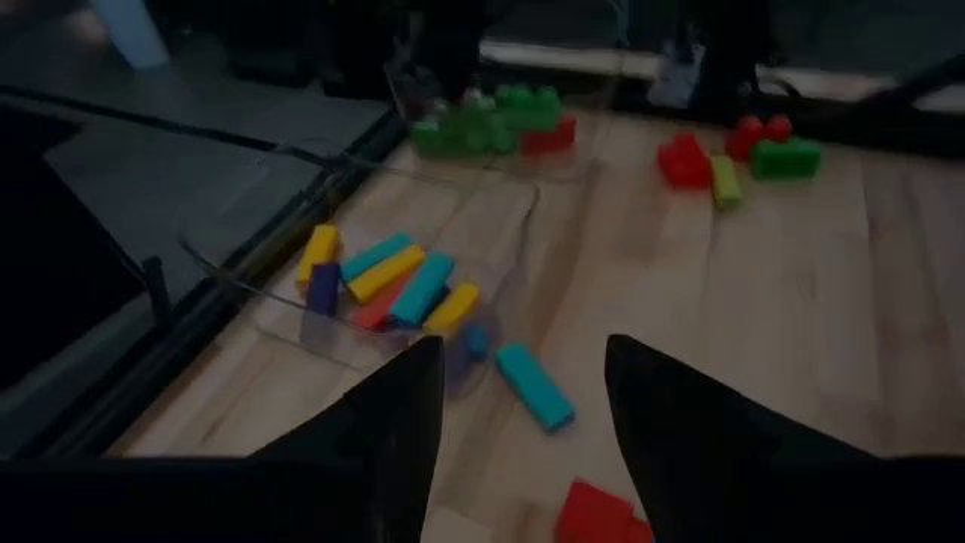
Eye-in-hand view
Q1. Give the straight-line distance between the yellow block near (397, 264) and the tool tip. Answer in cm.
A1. 35.8cm

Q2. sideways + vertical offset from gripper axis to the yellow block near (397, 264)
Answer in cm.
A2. Left: 9.4cm and down: 9.0cm

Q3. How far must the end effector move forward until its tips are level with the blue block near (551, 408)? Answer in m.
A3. 0.200m

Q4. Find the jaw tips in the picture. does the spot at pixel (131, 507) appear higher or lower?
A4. Lower

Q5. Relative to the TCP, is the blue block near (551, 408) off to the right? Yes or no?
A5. Yes

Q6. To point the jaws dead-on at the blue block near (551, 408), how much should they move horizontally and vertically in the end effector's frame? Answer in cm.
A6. Right: 3.6cm and down: 15.3cm

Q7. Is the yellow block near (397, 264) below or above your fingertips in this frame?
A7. Above

